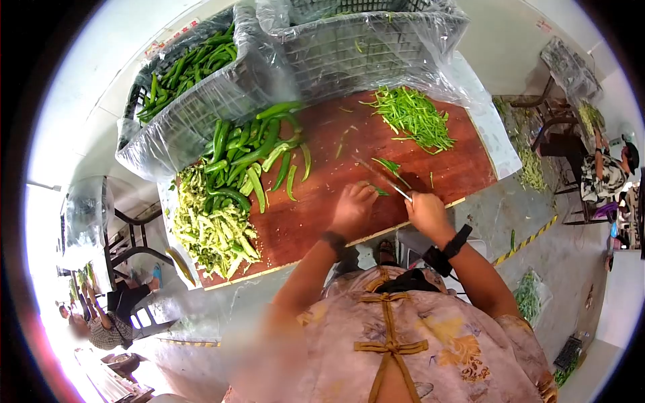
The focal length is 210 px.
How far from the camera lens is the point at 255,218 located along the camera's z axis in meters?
0.512

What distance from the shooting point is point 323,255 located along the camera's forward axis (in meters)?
0.399

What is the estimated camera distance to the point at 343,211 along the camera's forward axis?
0.459m

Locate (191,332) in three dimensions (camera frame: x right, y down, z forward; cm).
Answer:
(-117.4, 93.6, 110.2)

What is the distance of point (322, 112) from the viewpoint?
1.770ft

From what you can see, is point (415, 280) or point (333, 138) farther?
point (333, 138)

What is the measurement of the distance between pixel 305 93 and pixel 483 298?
611 millimetres

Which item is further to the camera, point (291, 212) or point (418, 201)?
point (291, 212)

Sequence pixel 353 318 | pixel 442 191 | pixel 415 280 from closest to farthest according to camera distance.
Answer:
pixel 353 318
pixel 415 280
pixel 442 191

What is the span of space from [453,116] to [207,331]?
191.8cm

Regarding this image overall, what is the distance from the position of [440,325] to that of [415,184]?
0.389 metres

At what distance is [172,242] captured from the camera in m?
0.515

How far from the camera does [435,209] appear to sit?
15.08 inches

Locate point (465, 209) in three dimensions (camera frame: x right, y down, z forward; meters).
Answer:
(0.833, -0.028, 1.204)

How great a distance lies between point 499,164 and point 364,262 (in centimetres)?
89.5

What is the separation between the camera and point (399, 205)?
20.48 inches

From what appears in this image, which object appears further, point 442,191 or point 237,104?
point 442,191

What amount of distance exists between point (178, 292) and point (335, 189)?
5.110ft

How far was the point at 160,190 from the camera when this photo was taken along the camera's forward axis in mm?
521

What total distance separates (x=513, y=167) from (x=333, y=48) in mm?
667

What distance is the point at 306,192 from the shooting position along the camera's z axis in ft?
1.705

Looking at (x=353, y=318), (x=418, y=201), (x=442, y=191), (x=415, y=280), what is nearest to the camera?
(x=353, y=318)

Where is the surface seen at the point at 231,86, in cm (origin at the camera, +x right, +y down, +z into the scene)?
(-22.6, -26.1, 32.2)
